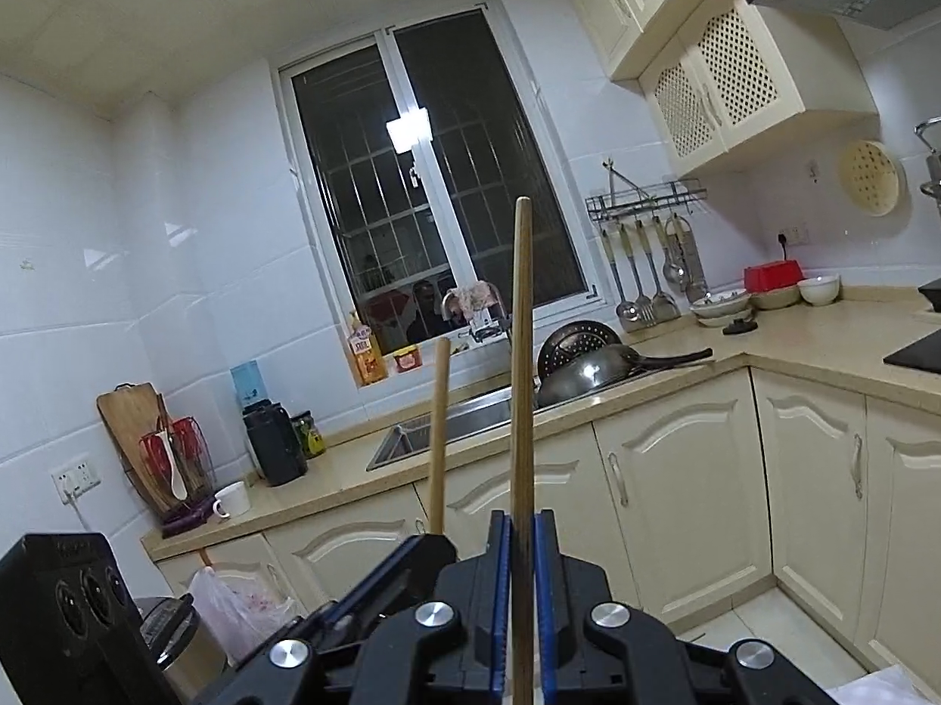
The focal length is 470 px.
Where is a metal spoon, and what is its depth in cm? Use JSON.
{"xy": [642, 301], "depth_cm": 158.2}
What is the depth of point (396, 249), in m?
1.568
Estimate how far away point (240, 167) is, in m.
1.312
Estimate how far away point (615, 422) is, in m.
1.064
